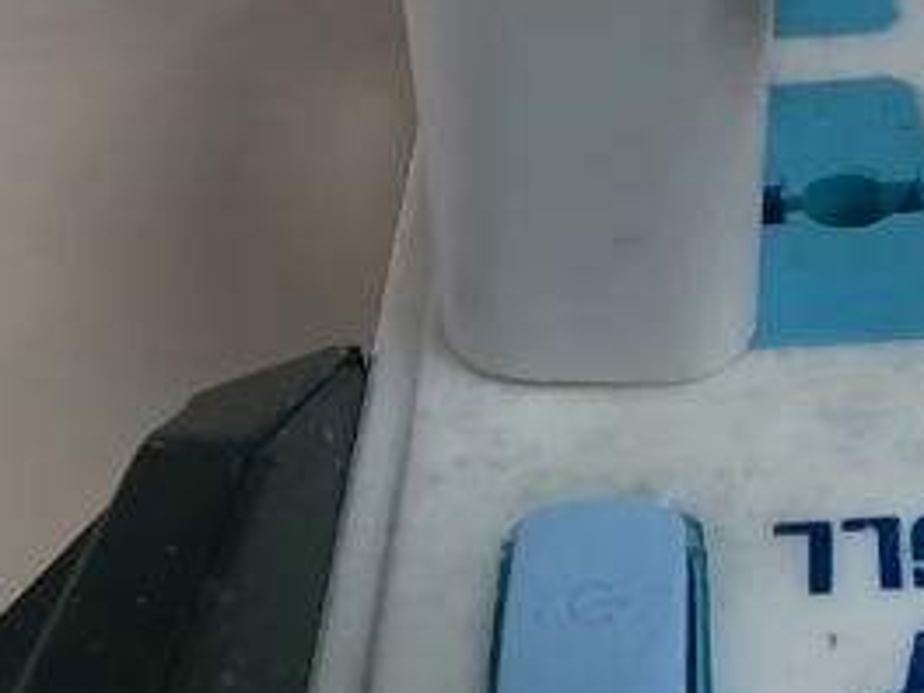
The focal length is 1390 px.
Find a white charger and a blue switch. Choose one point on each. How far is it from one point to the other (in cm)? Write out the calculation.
White charger: at (579, 19), depth ≈ 7.3 cm
Blue switch: at (600, 656), depth ≈ 7.6 cm
Offset in the image plane ≈ 3.4 cm
Depth offset = 7.6 - 7.3 = 0.3 cm
Total distance = √(offset in the image plane² + depth offset²) = √(3.4² + 0.3²) = 3.4 cm
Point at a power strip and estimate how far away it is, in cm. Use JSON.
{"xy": [897, 614], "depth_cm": 7.6}
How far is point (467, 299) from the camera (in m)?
0.093
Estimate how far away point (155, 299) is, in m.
0.154
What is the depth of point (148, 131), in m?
0.176
